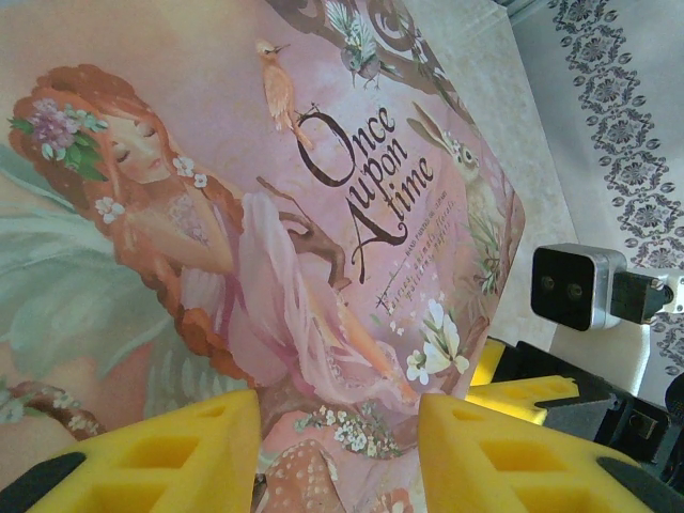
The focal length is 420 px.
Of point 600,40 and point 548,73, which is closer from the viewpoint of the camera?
point 600,40

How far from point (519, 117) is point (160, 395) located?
0.545m

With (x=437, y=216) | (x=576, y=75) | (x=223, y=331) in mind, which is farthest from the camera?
(x=576, y=75)

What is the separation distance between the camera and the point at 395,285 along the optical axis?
0.155 m

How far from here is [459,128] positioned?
0.688ft

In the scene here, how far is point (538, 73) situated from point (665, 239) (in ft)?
0.968

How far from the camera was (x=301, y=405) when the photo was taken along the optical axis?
0.116 metres

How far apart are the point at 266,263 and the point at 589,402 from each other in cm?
14.9

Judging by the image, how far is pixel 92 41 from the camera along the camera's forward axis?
0.326 feet

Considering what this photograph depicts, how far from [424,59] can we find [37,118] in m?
0.171

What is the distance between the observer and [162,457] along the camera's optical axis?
0.073m

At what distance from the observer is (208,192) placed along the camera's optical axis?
111 millimetres

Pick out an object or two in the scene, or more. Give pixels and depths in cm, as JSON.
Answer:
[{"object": "pink box", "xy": [267, 214], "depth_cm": 12.3}]

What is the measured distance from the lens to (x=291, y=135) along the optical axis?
0.448ft

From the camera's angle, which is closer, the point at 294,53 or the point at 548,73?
the point at 294,53

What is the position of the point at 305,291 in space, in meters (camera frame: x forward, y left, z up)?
(0.126, 0.009, -0.009)

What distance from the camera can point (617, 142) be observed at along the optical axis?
568mm

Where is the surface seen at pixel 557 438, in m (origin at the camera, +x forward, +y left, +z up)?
(0.070, -0.037, -0.030)
